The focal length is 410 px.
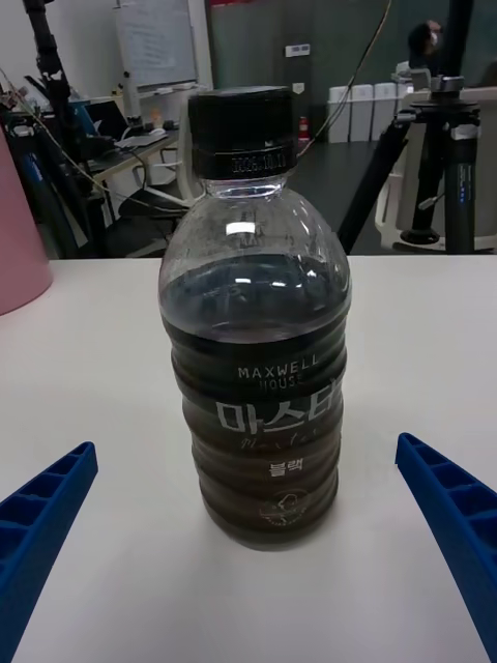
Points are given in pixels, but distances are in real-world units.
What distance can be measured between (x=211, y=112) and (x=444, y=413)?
0.22 meters

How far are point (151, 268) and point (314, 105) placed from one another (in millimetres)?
6522

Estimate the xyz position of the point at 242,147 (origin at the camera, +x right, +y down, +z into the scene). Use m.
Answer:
(-0.001, -0.050, 0.108)

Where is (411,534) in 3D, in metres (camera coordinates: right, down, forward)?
(0.078, 0.093, 0.188)

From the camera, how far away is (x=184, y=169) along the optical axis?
219.1cm

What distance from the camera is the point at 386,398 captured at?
0.872 ft

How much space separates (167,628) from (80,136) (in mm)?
981

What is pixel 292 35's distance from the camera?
5577mm

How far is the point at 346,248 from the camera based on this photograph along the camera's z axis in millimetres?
767

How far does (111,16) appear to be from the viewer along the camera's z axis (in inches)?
123.94

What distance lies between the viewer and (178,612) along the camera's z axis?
0.17 metres

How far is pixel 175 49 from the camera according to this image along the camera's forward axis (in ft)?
12.29

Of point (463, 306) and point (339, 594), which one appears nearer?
point (339, 594)

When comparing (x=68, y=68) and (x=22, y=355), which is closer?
(x=22, y=355)

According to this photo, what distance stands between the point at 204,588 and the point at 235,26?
23.374ft

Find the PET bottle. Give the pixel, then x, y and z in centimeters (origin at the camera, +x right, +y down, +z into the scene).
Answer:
(255,342), at (0.3, 0.2, 12.1)

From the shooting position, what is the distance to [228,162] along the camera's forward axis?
0.363ft
